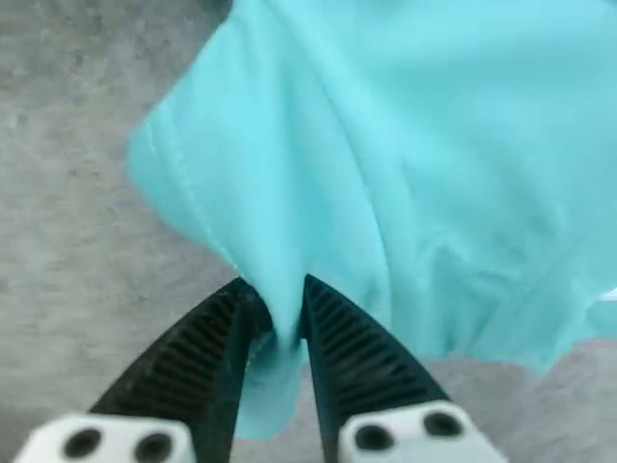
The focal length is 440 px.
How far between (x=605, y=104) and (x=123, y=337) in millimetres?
209

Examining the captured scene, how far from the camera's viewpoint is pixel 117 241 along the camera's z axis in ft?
0.577

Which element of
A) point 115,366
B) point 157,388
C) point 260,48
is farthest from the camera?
point 115,366

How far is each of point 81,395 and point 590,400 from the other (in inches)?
9.85

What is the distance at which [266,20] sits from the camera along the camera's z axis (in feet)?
0.429

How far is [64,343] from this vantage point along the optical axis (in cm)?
20.2

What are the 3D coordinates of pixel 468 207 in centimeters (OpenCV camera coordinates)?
(5.9, -0.6, 15.6)

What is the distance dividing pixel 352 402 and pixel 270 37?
0.341 ft

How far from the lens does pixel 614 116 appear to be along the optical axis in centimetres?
14.3

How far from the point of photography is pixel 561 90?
0.461 feet

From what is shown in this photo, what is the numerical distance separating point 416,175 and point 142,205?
0.103 m

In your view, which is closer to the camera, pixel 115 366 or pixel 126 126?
pixel 126 126

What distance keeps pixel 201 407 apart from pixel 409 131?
10.5 cm

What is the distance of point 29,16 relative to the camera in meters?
0.138

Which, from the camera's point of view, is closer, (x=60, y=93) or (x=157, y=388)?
(x=157, y=388)

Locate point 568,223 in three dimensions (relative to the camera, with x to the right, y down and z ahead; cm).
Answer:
(9.5, -0.1, 15.7)

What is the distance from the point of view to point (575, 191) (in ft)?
0.502

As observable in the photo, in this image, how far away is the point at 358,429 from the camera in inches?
2.96

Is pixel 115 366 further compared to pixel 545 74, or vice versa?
pixel 115 366

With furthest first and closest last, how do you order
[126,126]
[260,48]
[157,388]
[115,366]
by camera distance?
[115,366] → [126,126] → [260,48] → [157,388]

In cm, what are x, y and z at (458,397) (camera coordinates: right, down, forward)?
(7.5, 8.3, 21.3)

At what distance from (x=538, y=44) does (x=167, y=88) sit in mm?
118

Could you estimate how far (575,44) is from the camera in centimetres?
13.4
